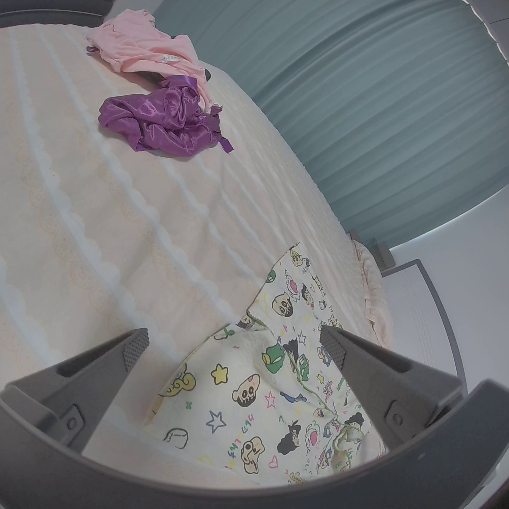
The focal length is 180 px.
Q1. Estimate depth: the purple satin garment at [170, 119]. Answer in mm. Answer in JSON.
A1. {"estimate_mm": 230}

